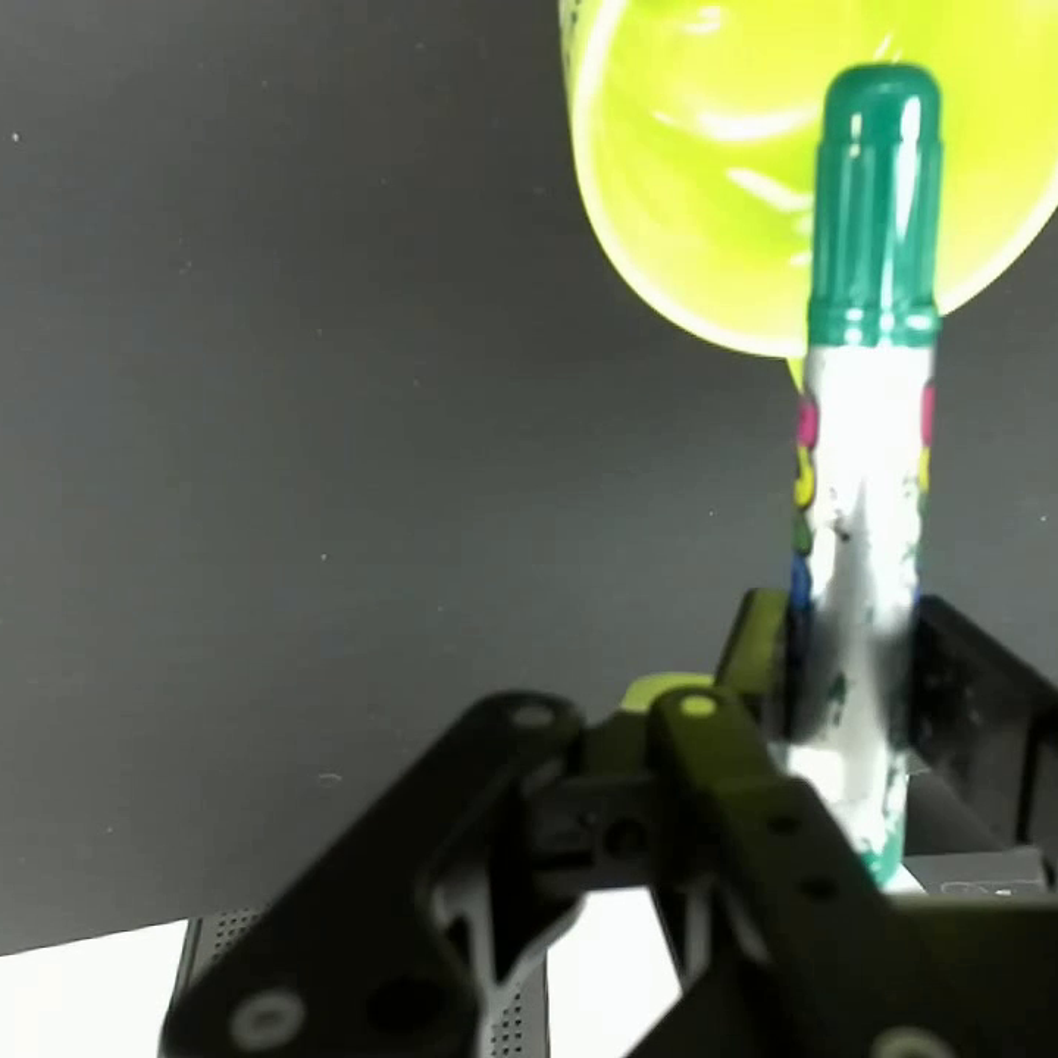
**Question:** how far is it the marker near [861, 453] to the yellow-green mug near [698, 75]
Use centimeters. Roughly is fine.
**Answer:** 14 cm

